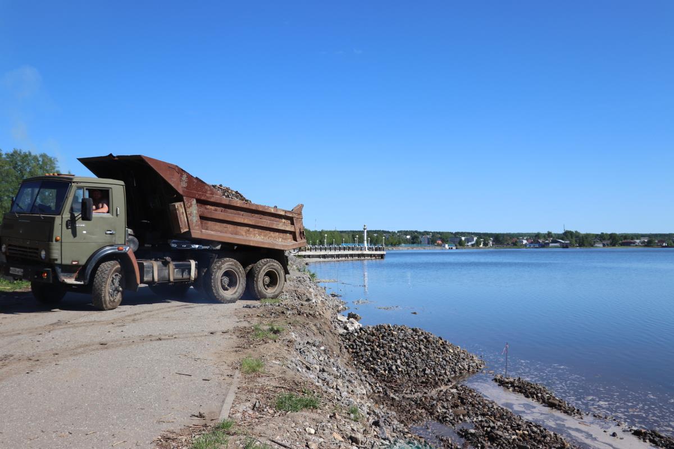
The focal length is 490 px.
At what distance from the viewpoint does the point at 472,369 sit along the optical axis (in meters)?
14.8

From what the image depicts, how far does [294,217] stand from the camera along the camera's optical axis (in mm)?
16391

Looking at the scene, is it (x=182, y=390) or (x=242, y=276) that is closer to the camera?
(x=182, y=390)

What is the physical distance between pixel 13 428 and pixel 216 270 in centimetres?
920

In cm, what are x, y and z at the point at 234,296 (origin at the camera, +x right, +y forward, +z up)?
(-312, 1486, -219)

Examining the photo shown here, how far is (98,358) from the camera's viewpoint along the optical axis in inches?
321

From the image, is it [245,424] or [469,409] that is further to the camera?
[469,409]

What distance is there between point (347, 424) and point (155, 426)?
246 cm

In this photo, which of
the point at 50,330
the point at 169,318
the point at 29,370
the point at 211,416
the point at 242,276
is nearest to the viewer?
the point at 211,416

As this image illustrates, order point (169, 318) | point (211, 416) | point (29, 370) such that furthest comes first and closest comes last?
point (169, 318), point (29, 370), point (211, 416)

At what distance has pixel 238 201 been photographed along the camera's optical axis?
48.3 ft

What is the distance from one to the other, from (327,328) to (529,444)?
670cm

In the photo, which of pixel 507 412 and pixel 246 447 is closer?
pixel 246 447

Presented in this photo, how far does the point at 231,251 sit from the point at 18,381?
28.1ft

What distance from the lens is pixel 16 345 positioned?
8914mm

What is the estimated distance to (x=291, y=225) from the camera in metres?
16.4

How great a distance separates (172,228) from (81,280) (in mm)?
2681

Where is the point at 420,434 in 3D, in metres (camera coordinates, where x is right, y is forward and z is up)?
(1.64, 9.53, -4.10)

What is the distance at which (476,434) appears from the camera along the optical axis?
31.2 feet

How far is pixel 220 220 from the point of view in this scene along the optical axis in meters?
14.3

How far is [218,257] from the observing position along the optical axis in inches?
577

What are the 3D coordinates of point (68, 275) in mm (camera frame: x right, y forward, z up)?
(-6320, 11516, -1211)

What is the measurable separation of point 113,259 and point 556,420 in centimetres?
1124
